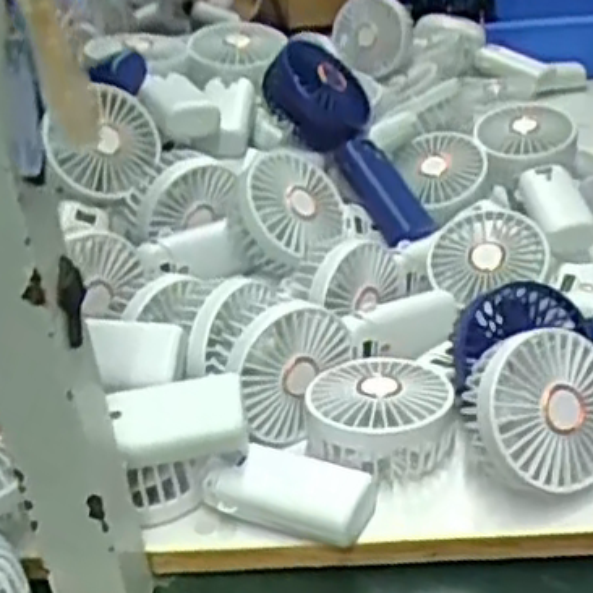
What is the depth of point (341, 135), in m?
0.758
